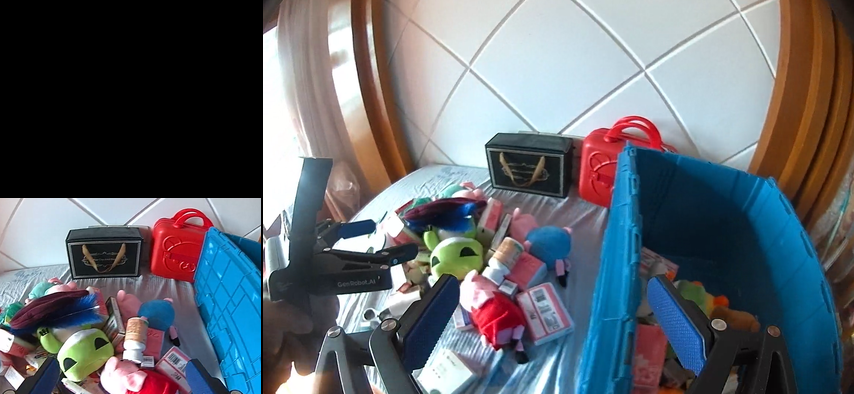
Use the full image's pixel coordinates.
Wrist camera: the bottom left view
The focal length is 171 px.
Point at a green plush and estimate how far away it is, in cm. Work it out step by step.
Pixel: (84, 355)
Endpoints: (71, 336), (97, 370)
Span in pixels = √((97 − 71)² + (370 − 336)²) = 43 px
Physical span ≈ 10.0 cm
Depth = focal length × physical span ÷ span in pixels = 171 × 10.0 ÷ 43 = 39.8 cm
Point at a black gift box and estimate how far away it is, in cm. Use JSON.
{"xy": [105, 255], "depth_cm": 61.7}
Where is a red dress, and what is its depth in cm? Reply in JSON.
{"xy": [143, 388], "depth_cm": 33.2}
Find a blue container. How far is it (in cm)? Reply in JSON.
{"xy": [256, 335], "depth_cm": 24.1}
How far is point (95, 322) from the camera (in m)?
0.407
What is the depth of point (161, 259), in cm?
63.0
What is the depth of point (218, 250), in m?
0.369
